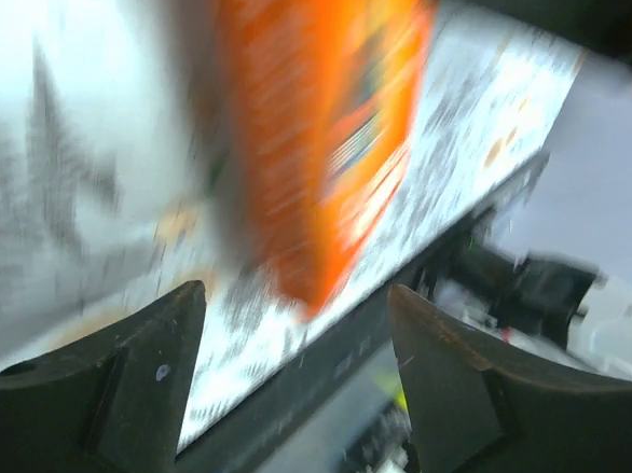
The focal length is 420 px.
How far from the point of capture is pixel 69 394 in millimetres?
61

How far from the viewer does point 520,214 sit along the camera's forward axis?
0.752 m

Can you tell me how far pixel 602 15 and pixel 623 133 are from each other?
548mm

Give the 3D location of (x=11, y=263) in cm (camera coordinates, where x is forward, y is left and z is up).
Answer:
(11.1, 8.3, -0.7)

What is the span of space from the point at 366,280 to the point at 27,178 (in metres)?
0.261

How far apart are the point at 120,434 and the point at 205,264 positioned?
0.327ft

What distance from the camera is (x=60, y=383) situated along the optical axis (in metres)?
0.061

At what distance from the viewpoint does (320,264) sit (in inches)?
6.62

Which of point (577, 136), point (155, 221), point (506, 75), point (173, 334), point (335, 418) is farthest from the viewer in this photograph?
point (577, 136)

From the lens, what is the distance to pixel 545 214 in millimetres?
723

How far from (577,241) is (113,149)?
2.504ft

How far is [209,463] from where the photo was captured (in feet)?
0.932

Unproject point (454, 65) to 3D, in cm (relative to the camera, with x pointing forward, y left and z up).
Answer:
(26.3, -8.5, 10.5)

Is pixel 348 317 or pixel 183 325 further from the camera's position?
pixel 348 317

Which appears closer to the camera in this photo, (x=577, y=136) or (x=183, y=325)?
(x=183, y=325)

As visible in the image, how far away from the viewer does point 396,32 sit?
0.423 feet

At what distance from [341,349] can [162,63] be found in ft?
1.016

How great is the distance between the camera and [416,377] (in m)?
0.114

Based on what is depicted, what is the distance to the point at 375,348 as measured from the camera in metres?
0.472

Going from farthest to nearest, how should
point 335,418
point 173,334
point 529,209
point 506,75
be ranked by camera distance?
point 529,209, point 335,418, point 506,75, point 173,334

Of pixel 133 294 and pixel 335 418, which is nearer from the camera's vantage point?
pixel 133 294

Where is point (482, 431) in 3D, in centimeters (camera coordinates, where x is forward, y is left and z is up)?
(7.4, -2.9, -3.4)

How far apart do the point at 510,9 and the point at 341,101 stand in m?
0.082
